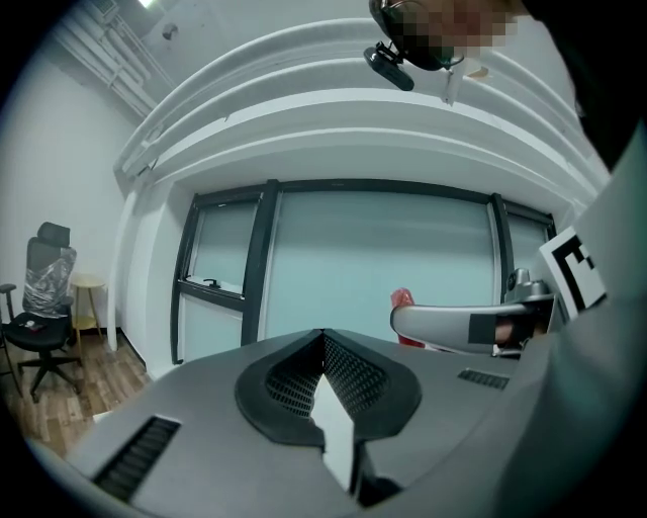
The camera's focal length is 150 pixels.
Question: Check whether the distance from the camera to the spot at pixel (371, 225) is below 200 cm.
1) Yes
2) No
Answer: 1

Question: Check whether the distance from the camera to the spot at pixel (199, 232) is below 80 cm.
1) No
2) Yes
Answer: 1

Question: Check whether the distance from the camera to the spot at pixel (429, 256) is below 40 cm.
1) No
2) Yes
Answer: 1

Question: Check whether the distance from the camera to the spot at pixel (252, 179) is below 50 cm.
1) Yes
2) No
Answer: 2

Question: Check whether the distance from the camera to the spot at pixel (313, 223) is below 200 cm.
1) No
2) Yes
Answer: 2

